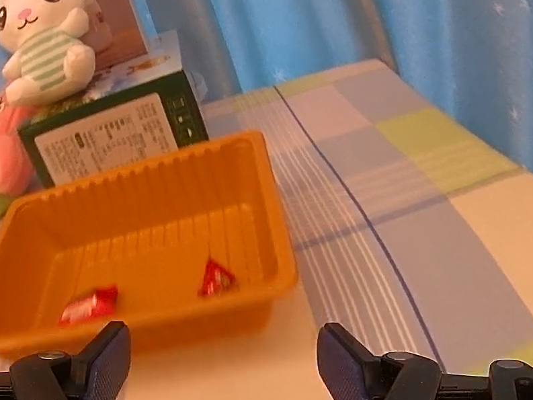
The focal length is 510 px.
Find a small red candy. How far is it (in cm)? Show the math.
Pixel: (96, 304)
Opposite edges: (62, 312), (117, 298)
Apparent size = sqrt((117 - 62)**2 + (312 - 298)**2) = 57 px
Physical size ~ 4.6 cm
Depth = focal length * physical size / apparent size = 510 * 4.6 / 57 = 41.2 cm
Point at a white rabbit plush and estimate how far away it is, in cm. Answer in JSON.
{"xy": [40, 18], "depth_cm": 51.6}
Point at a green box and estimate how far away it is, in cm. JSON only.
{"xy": [137, 109], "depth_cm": 53.7}
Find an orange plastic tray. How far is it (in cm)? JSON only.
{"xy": [141, 228], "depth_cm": 50.6}
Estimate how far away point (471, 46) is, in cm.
75.5
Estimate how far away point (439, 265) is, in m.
0.36
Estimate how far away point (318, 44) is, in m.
0.82
